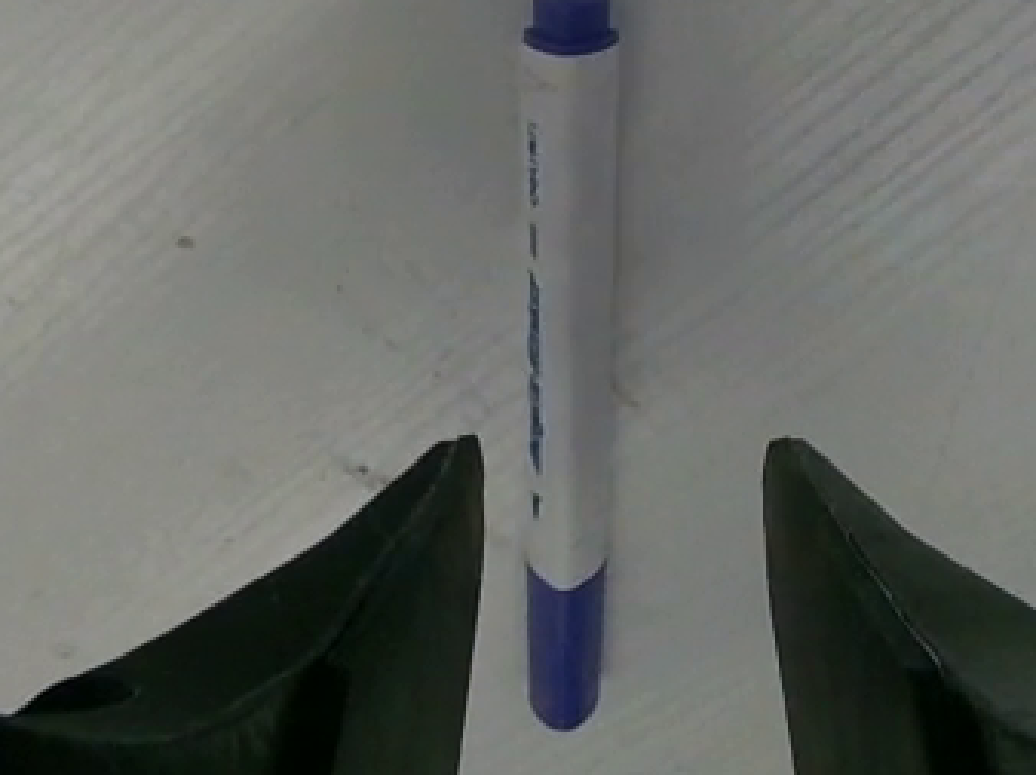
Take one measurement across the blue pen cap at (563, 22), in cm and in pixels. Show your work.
True size: about 1.1 cm
Edges: (531, 22), (611, 22)
Size in pixels = 611 - 531 = 80 px
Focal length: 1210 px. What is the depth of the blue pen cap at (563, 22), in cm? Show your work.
Distance = focal length * true size / size in pixels = 1210 * 1.1 / 80 = 16.6 cm
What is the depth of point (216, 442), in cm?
19.3
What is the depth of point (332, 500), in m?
0.197
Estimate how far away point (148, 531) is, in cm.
19.8
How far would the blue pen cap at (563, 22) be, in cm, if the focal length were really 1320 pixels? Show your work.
Distance = focal length * true size / size in pixels = 1320 * 1.1 / 80 = 18.2 cm
